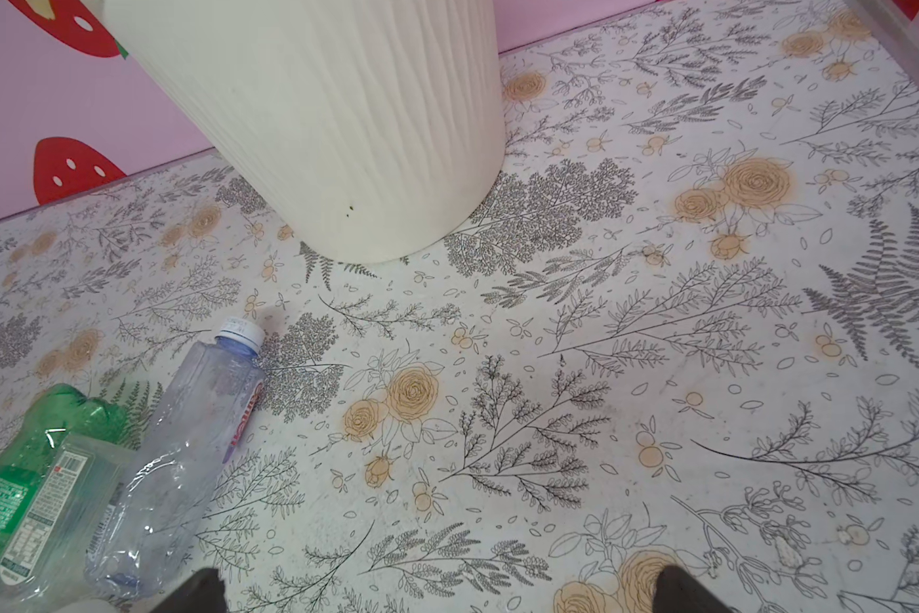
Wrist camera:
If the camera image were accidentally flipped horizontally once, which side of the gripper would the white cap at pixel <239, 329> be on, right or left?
right

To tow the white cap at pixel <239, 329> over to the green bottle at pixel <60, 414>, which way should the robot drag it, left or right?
left

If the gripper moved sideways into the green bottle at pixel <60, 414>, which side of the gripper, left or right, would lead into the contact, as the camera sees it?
left

